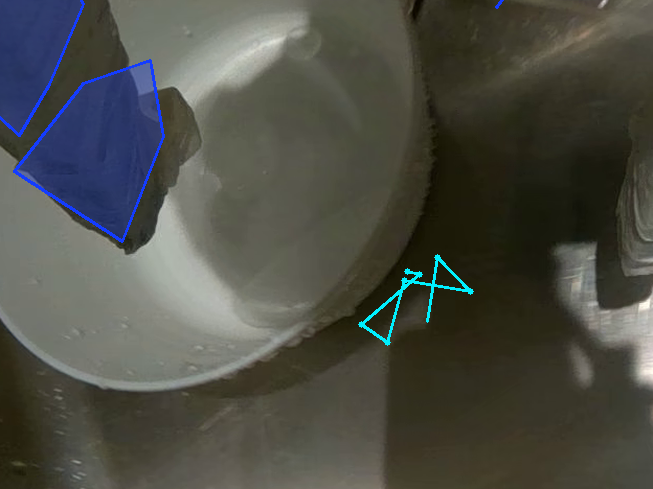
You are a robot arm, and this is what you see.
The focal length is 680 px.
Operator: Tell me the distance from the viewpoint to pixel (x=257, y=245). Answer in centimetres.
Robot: 19.4 centimetres.
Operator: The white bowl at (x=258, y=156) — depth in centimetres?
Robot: 19.9 centimetres.
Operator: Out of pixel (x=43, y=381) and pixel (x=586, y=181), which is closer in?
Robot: Pixel (x=586, y=181).
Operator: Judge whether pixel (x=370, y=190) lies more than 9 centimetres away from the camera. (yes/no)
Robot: Yes.
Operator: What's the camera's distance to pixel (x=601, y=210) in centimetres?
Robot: 16.1 centimetres.
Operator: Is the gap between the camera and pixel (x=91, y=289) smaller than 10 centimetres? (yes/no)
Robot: No.
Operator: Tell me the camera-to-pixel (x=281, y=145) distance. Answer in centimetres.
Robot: 19.7 centimetres.
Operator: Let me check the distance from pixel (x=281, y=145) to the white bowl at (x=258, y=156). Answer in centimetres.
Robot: 0.8 centimetres.
